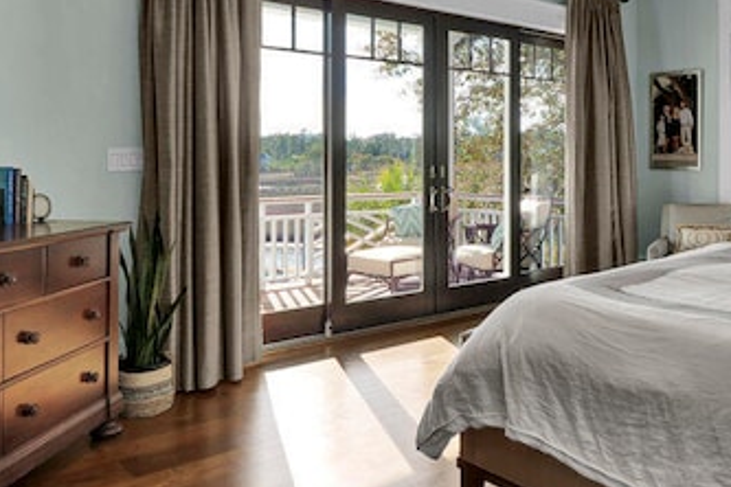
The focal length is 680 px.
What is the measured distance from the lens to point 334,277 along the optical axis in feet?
14.3

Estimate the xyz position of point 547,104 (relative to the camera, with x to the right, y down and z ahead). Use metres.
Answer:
(1.47, -1.12, 5.25)

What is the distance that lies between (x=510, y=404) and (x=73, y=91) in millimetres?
2554

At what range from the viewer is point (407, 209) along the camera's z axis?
4.62 meters

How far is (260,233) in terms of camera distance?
389 cm

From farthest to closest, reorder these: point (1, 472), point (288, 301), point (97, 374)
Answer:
point (288, 301) > point (97, 374) > point (1, 472)

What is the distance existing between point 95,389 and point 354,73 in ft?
7.55

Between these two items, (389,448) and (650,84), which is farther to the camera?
(650,84)

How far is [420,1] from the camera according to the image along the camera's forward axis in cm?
434

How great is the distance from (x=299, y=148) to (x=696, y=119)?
329 cm

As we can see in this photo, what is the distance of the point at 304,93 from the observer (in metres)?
4.14

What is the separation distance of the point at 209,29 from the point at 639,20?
3.86 meters

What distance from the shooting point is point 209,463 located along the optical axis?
2.80 m

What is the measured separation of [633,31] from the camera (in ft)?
18.1

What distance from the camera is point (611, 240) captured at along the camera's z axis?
527cm

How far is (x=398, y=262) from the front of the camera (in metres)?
4.61

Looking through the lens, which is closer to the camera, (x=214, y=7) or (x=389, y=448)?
(x=389, y=448)

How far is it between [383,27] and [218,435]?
2632 mm

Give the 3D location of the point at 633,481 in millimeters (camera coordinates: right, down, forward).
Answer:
(675, 596, 1695)

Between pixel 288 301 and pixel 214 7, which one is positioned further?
pixel 288 301

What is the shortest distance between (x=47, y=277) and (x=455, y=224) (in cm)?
283

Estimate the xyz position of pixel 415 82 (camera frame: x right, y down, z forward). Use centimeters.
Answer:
(35, -110, 454)

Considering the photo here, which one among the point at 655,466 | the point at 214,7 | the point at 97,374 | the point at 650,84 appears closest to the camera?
the point at 655,466
